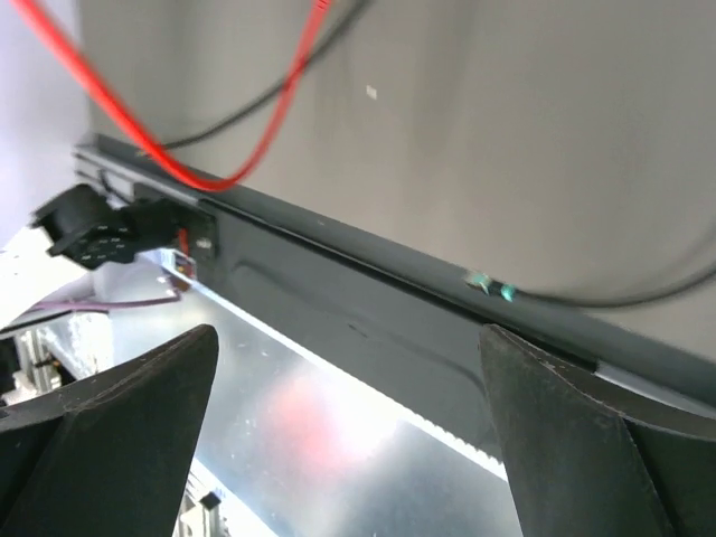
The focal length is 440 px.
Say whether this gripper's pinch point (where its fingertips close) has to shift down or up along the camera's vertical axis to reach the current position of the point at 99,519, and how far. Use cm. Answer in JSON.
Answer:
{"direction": "down", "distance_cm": 2.6}

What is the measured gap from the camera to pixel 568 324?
1.043 ft

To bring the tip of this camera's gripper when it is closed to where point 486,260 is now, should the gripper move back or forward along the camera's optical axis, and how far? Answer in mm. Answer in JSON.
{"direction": "forward", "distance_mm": 194}

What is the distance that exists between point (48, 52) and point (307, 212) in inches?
21.54

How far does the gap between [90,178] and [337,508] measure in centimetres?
65.3

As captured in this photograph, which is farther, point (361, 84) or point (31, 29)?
point (31, 29)

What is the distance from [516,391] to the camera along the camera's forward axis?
0.380ft

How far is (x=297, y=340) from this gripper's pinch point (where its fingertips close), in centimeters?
36.7

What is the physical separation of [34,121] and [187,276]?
14.91 inches

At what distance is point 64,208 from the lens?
1.583 feet

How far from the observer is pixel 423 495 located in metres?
0.45

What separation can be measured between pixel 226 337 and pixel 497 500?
386mm

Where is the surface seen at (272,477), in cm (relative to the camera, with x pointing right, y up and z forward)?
(-12.2, -29.2, 62.2)

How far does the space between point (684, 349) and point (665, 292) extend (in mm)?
40

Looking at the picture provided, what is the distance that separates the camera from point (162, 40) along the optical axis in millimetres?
519

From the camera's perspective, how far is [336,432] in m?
0.51

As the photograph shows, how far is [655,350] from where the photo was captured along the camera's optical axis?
28.8cm

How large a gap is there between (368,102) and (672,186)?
229 millimetres

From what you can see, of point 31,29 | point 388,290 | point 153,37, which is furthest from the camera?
point 31,29

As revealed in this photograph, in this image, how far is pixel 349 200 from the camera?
1.352ft

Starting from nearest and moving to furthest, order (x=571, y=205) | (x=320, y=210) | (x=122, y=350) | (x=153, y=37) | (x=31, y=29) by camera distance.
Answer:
(x=571, y=205) → (x=320, y=210) → (x=153, y=37) → (x=31, y=29) → (x=122, y=350)

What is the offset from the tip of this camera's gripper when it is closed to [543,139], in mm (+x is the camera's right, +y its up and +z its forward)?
(129, 110, 145)

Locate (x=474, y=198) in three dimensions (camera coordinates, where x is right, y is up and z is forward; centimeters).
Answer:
(8.9, 5.6, 33.5)

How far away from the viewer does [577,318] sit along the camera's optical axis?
31.2 centimetres

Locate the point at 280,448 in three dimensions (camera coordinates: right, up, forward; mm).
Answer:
(-105, -237, 589)

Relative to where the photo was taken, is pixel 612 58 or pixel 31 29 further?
pixel 31 29

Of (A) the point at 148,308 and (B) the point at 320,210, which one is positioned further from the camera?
(A) the point at 148,308
